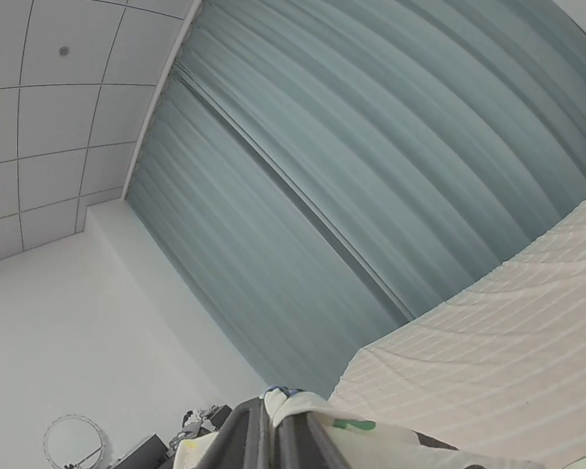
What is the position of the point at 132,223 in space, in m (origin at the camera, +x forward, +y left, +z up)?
(2.912, 1.714, 0.135)

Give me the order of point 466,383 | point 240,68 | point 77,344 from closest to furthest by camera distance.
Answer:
point 466,383 < point 240,68 < point 77,344

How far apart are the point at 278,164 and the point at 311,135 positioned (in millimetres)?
305

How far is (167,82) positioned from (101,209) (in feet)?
5.01

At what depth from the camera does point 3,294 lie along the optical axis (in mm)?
1962

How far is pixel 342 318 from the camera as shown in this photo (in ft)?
6.54

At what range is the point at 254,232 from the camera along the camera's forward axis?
2.19m

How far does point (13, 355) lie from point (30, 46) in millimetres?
2390

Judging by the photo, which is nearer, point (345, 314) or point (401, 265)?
point (401, 265)

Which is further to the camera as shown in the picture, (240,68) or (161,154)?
(161,154)

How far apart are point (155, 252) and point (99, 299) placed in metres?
0.75

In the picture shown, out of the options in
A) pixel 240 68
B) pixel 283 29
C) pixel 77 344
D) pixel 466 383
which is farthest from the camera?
pixel 77 344

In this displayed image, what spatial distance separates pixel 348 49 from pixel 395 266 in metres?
1.26

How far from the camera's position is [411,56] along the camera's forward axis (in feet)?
4.45

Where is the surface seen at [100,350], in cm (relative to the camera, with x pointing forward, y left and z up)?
(224.7, 174.6, -105.5)

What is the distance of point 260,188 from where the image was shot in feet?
6.71

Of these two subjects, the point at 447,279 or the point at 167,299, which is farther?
the point at 167,299

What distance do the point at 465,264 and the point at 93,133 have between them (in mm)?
2849

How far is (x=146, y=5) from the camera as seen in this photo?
1583 millimetres

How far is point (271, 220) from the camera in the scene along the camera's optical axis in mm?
2077

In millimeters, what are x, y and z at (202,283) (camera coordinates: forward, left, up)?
(2701, 851, -467)

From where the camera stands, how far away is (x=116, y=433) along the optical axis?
1.89 meters

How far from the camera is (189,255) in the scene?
8.819 ft
